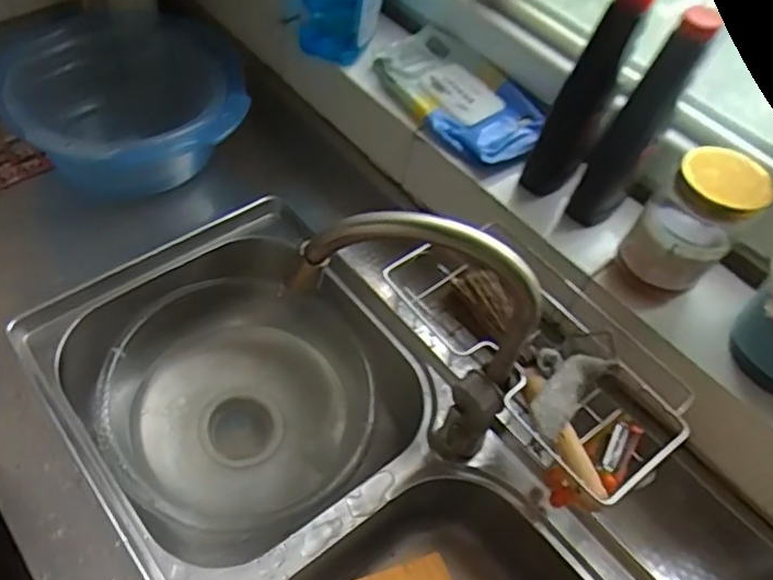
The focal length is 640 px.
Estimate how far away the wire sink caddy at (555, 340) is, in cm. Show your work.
Edges: (428, 239), (630, 491)
Real size ≈ 29.3 cm
Apparent size = √((630 − 428)² + (491 − 239)²) = 323 px
Depth = focal length × real size / apparent size = 640 × 29.3 / 323 = 58.1 cm
